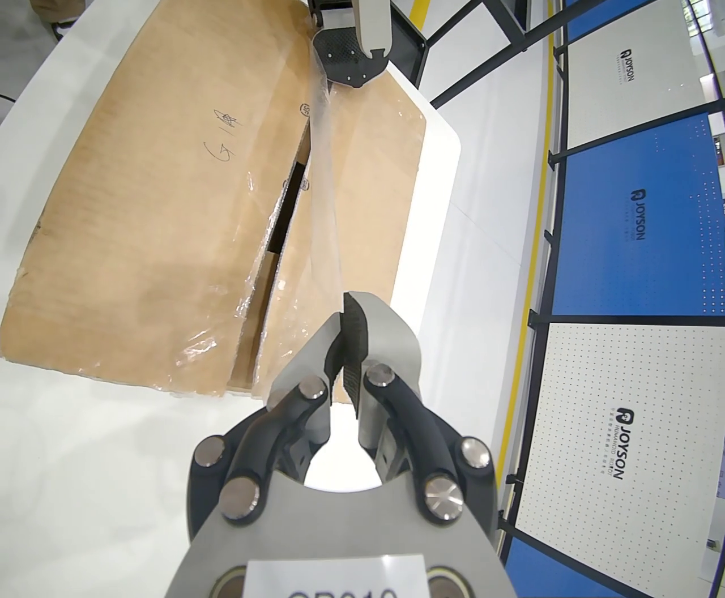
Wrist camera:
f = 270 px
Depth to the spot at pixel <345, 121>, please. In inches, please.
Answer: Approximately 8.9 inches.
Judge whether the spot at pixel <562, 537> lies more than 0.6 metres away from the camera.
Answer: Yes
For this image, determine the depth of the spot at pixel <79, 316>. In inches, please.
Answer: It's about 5.5 inches away.
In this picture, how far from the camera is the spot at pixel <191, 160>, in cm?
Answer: Maybe 16.6 centimetres.
